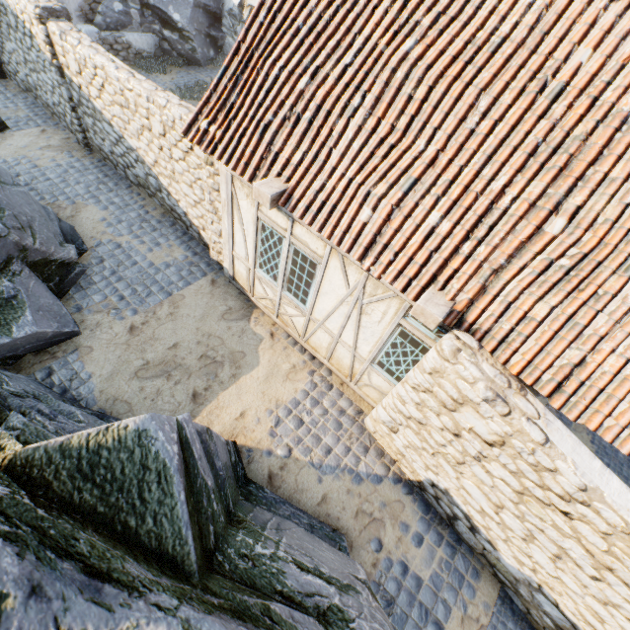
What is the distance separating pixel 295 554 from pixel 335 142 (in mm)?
5269

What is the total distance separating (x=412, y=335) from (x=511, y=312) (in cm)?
130

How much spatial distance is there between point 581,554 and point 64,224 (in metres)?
10.7

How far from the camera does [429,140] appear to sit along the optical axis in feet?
13.8

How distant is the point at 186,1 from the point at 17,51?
786cm

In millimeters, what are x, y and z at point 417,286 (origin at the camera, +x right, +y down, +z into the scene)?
(1346, -369, 4160)

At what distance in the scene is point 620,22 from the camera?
363cm

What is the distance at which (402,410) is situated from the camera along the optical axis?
196 inches

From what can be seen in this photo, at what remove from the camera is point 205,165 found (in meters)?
5.96

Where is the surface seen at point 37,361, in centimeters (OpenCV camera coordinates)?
(-499, 84, 568)

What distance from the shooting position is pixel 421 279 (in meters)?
4.16

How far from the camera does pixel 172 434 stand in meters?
3.11

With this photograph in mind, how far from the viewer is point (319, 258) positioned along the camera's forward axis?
504 cm

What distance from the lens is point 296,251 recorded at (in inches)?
211

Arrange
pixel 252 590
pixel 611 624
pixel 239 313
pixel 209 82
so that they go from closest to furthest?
pixel 252 590
pixel 611 624
pixel 239 313
pixel 209 82

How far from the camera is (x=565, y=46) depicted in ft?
12.4

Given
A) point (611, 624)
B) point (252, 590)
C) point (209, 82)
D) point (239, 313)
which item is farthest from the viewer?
point (209, 82)

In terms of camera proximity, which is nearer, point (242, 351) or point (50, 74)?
point (242, 351)

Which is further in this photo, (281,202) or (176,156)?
(176,156)

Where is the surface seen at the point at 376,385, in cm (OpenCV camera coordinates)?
(117, 134, 597)

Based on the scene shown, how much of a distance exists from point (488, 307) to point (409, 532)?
155 inches

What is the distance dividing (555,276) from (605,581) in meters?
3.41

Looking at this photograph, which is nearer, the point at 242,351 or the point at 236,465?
the point at 236,465
